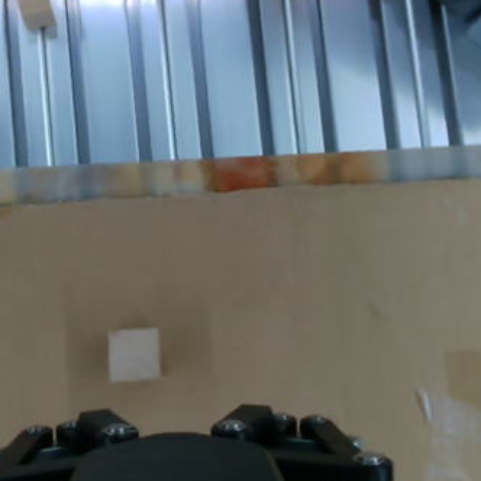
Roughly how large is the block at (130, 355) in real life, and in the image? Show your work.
Real span ≈ 2.8 cm
Endpoints: (108, 356), (159, 354)
Span in pixels = sqrt((159 - 108)^2 + (356 - 354)^2) = 51 px
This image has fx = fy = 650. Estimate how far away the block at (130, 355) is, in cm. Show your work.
Depth = focal length * real span / span in pixels = 650 * 2.8 / 51 = 35.7 cm
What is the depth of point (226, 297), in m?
0.40
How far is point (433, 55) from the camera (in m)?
0.43
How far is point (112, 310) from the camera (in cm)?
39.9
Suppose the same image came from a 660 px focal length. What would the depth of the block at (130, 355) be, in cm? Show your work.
Depth = focal length * real span / span in pixels = 660 * 2.8 / 51 = 36.2 cm
